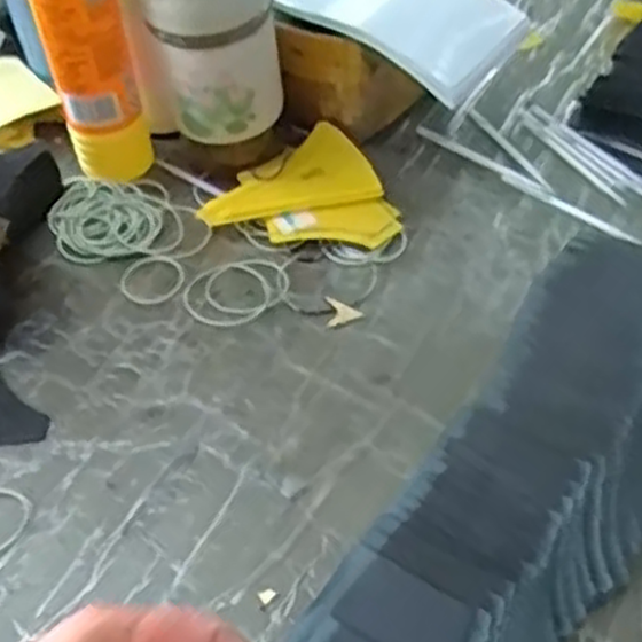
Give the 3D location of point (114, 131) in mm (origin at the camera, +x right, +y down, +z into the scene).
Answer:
(-143, -131, 619)

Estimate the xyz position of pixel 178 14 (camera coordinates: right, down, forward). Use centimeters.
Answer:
(-8.6, -18.4, 54.4)

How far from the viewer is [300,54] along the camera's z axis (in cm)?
61.9

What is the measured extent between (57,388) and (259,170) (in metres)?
0.21

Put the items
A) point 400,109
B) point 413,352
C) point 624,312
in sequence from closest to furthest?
1. point 624,312
2. point 413,352
3. point 400,109

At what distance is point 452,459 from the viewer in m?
0.46

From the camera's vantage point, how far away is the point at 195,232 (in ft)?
2.00

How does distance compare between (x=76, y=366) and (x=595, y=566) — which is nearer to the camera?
(x=595, y=566)

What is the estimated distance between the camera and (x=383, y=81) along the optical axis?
2.050 feet

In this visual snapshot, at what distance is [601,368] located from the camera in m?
0.46

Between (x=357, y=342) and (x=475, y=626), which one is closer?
(x=475, y=626)

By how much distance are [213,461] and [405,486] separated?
4.27 inches

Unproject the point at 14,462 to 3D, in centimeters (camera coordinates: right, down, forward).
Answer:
(-17.3, 8.0, 49.0)

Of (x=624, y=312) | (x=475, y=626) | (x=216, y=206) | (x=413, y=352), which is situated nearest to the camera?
(x=475, y=626)

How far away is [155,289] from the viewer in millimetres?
575

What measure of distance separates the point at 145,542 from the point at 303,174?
286mm

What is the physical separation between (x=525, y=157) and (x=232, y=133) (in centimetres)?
21.0

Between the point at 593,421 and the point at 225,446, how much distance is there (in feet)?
0.66

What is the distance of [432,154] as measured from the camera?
0.66 m

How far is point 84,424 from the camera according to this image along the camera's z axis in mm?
509

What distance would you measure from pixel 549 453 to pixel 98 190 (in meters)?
0.37

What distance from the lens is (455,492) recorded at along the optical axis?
0.44 meters

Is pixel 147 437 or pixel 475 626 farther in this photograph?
pixel 147 437
